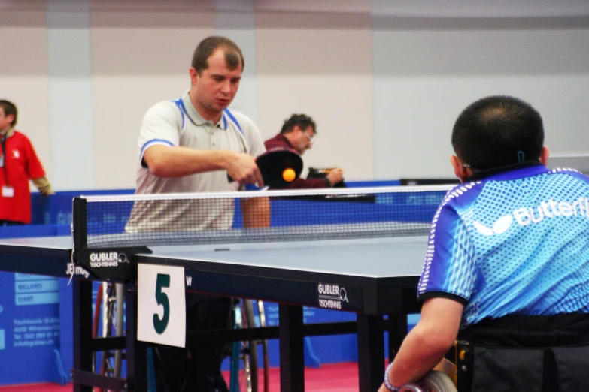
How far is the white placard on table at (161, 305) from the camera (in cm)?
411.4
